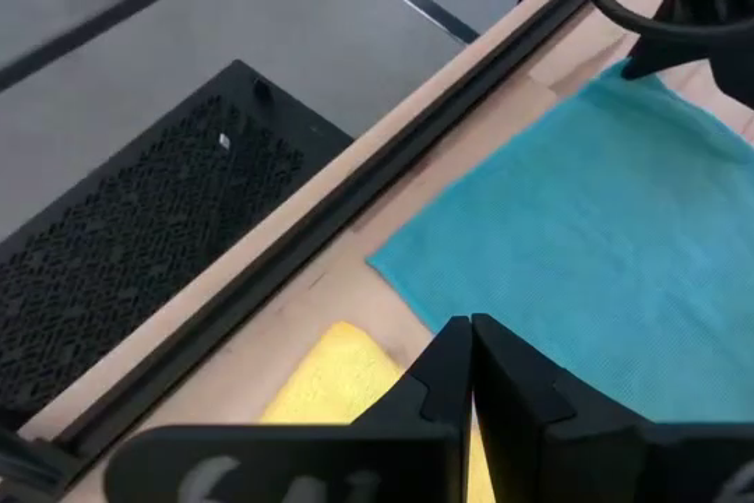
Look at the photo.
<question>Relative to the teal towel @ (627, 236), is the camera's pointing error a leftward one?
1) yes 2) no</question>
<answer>1</answer>
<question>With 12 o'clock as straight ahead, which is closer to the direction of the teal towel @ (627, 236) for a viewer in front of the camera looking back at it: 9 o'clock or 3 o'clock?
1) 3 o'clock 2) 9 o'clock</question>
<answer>2</answer>
